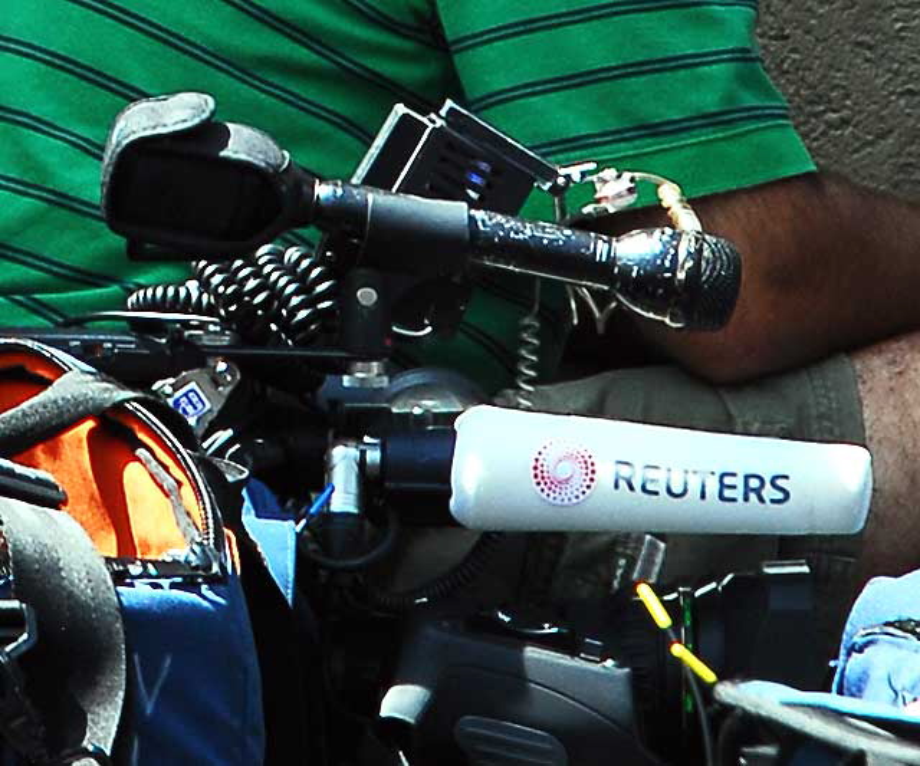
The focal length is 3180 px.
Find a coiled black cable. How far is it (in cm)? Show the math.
Pixel: (255, 295)
Endpoints: (132, 293), (337, 296)
Size in pixels = √((337 − 132)² + (296 − 293)²) = 205 px
True size ≈ 9.5 cm
Distance = focal length × true size / size in pixels = 3180 × 9.5 / 205 = 147.4 cm
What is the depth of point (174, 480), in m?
1.317
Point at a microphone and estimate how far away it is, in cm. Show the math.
Pixel: (396, 232)
Endpoints: (107, 163), (736, 292)
Size in pixels = √((736 − 107)² + (292 − 163)²) = 642 px
True size ≈ 26.8 cm
Distance = focal length × true size / size in pixels = 3180 × 26.8 / 642 = 132.7 cm
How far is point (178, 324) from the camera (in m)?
1.498
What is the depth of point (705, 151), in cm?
157.1
